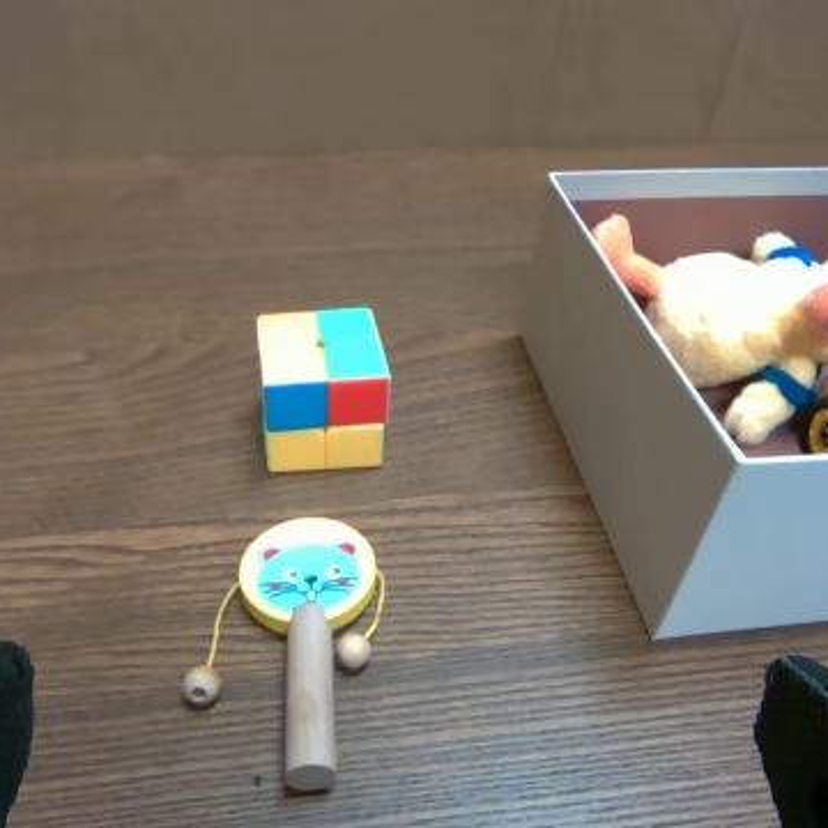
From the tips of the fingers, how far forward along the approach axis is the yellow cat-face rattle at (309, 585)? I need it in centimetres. 14.2
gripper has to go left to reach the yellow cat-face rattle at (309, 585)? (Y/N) Y
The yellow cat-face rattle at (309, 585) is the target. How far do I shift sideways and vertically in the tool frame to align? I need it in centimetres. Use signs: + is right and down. (-3.1, 9.9)
